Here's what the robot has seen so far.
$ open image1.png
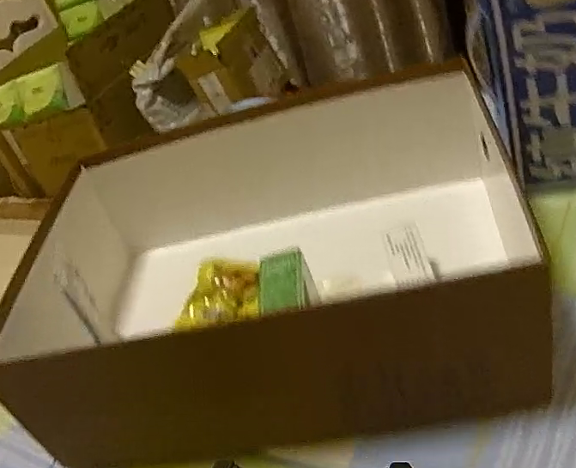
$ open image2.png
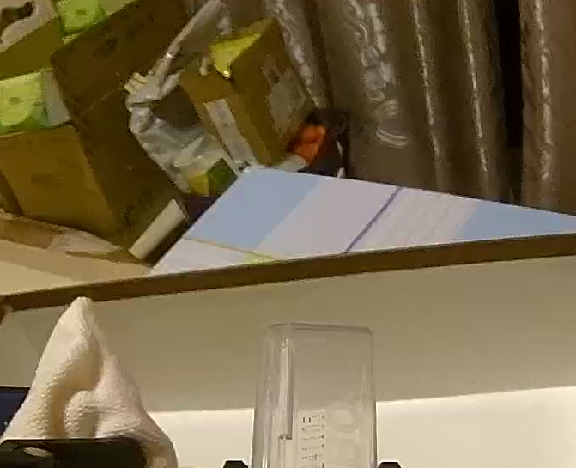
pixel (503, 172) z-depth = 58 in
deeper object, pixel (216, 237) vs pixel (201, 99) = Pixel (201, 99)
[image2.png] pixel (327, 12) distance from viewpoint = 58 in
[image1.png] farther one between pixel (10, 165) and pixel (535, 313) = Pixel (10, 165)
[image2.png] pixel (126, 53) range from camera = 43 in
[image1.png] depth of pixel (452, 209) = 20 in
